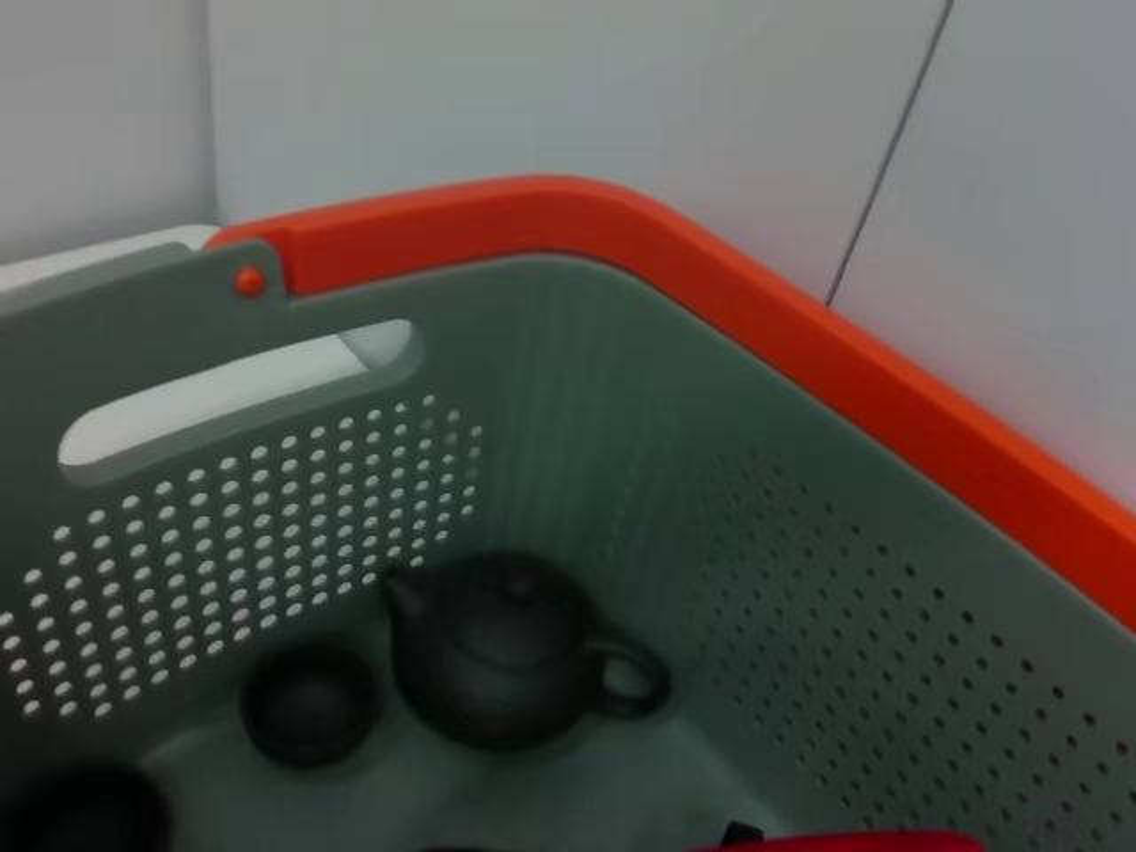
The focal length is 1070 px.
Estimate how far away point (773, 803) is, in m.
0.408
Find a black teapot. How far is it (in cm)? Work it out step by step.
Pixel: (503, 648)
Edges: (395, 670), (612, 632)
Span in pixels = √((612 − 395)² + (670 − 632)²) = 220 px
Actual span ≈ 8.3 cm
Distance = focal length × actual span / span in pixels = 1070 × 8.3 / 220 = 40.4 cm
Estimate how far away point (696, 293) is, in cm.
34.3
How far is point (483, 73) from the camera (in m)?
0.419
